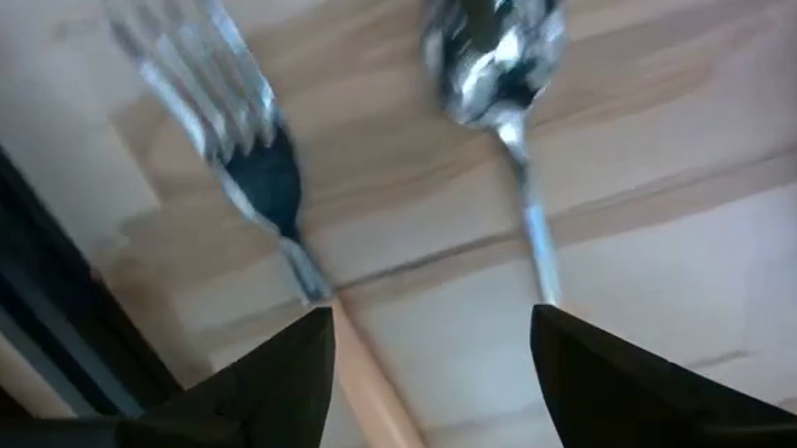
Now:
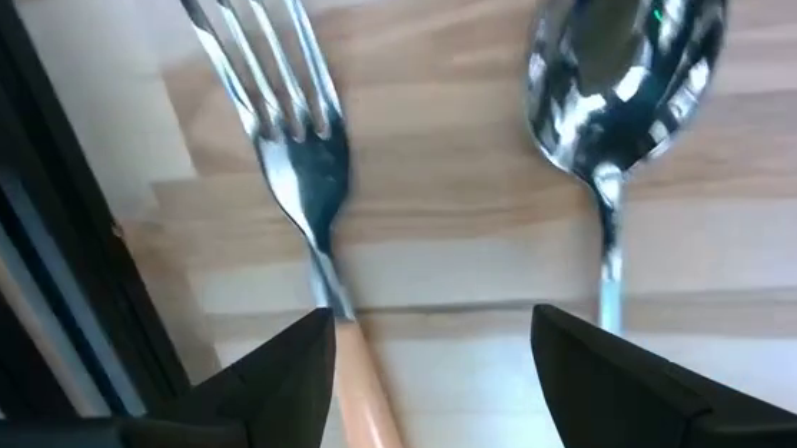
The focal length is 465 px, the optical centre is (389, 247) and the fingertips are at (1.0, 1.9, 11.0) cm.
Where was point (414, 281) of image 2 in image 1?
[378, 249]
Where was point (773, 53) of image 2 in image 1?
[607, 1]
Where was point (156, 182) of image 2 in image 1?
[123, 219]
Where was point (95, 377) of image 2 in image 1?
[94, 405]
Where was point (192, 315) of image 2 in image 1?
[181, 335]
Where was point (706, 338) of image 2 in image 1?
[619, 235]
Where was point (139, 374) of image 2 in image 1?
[138, 391]
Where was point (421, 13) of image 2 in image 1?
[331, 22]
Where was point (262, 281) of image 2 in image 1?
[241, 286]
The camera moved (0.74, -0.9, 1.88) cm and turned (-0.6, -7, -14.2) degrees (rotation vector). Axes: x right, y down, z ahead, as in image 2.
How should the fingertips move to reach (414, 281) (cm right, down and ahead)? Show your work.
Match in image 1: (378, 249)
Lens distortion: small
Corrected for the turn = (378, 249) rotated by (0.6, 7, 14.2) degrees = (435, 248)
Parallax in y = 248 - 281 = -33 px
Pixels from centre = 248 - 247 = 1 px
Depth = (focal length * move down - pixels from centre * move ahead) / parallax = (465 * (-0.9) - 1 * 1.88) / (-33) = (-418.5 - 1.88) / (-33) = -420.38 / (-33) = 12.7 cm
Right of the camera = (x - centre x) * depth / focal length = (414 - 389) * 12.7 / 465 = 0.7 cm
Down from the camera = (y - centre y) * depth / focal length = (281 - 247) * 12.7 / 465 = 0.9 cm
Offset = (right, down, depth) - fingertips = (0.7, 0.9, 12.7) - (1.0, 1.9, 11.0) = (-0.3, -1.0, 1.7) cm
If I closed now, would that point be between the fingertips? no
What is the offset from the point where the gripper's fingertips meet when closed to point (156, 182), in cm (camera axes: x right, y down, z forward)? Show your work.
Match in image 1: (123, 219)
Lens distortion: small
Corrected for the turn = (123, 219) rotated by (0.6, 7, 14.2) degrees = (207, 162)
Parallax in x = 207 - 156 = 51 px
Pixels from centre = 207 - 389 = -182 px
Depth = (focal length * move right - pixels from centre * move ahead) / parallax = (465 * 0.74 - (-182) * 1.88) / 51 = (344.1 - (-342.16)) / 51 = 686.26 / 51 = 13.5 cm
Right of the camera = (x - centre x) * depth / focal length = (156 - 389) * 13.5 / 465 = -6.8 cm
Down from the camera = (y - centre y) * depth / focal length = (182 - 247) * 13.5 / 465 = -1.9 cm
Offset = (right, down, depth) - fingertips = (-6.8, -1.9, 13.5) - (1.0, 1.9, 11.0) = (-7.8, -3.8, 2.5) cm
If I closed now, would that point be between the fingertips? no
